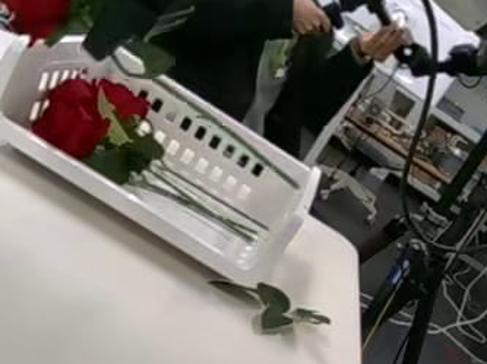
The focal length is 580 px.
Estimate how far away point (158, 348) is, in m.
0.511
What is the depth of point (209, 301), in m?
0.625
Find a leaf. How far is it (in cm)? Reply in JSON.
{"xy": [277, 300], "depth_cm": 69.2}
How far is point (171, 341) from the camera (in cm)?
53.0
